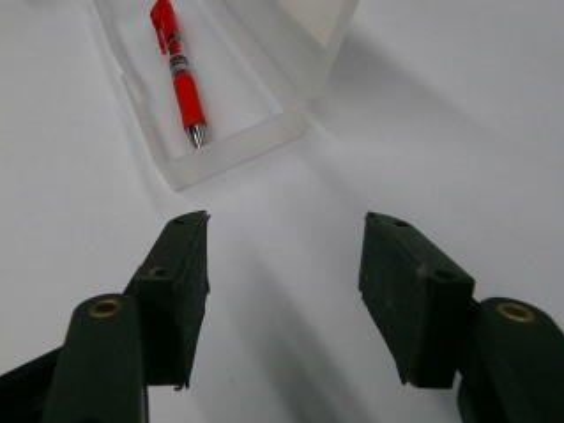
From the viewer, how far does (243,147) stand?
0.174 meters

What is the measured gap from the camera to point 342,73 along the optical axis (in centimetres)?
20.8

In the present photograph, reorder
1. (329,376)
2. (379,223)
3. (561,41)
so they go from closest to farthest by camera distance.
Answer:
(379,223), (329,376), (561,41)

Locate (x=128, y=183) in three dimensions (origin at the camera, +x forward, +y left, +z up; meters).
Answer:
(0.181, 0.075, 0.014)

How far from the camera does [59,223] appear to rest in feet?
0.564

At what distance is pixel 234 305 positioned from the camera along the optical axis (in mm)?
144

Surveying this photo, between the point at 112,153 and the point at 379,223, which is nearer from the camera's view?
the point at 379,223

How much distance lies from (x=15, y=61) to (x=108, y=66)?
0.078 meters

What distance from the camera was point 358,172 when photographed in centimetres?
17.2

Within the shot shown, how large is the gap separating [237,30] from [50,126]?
125 mm

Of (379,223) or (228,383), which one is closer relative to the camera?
(379,223)

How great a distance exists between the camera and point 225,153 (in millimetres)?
172

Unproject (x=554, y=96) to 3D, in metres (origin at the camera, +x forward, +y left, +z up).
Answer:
(0.185, -0.123, 0.052)

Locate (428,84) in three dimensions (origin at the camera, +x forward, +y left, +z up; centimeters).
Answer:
(19.7, -7.2, 6.3)

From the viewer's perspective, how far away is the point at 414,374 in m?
0.077

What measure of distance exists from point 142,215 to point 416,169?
0.122 m

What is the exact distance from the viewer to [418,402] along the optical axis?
4.85 inches

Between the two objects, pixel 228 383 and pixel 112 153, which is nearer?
pixel 228 383

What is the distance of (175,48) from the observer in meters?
0.218

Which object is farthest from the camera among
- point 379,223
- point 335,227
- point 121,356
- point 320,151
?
point 320,151

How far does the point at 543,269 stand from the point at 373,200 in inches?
2.46

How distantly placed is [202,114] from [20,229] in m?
0.104
